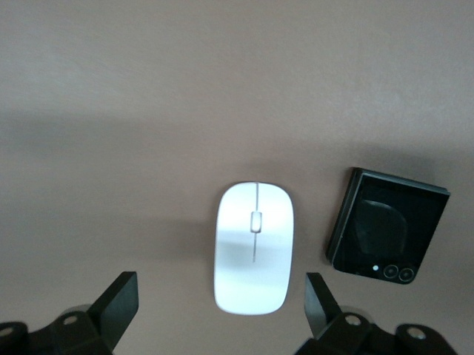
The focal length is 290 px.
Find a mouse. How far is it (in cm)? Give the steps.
Location: (255, 218)
Edges: (215, 246), (292, 250)
Size in pixels = sqrt((292 - 215)**2 + (250 - 246)**2) = 77 px
Physical size ~ 5.6 cm
Depth = focal length * physical size / size in pixels = 290 * 5.6 / 77 = 21.1 cm
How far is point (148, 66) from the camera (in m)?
0.206
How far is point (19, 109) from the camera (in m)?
0.210
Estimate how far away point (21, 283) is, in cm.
23.8
